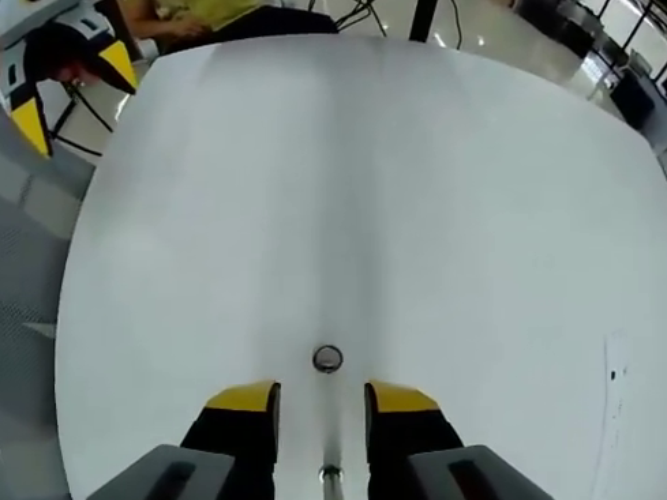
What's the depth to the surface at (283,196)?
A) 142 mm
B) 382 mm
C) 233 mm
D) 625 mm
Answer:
C) 233 mm
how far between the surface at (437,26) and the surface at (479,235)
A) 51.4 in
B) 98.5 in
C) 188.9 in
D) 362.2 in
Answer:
B) 98.5 in
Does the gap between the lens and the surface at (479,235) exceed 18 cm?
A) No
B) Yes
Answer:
B) Yes
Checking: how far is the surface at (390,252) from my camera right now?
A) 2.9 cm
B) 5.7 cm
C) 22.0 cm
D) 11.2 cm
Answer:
C) 22.0 cm
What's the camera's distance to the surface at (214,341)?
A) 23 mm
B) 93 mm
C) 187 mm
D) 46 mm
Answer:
C) 187 mm
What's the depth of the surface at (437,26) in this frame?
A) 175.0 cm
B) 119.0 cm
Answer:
A) 175.0 cm
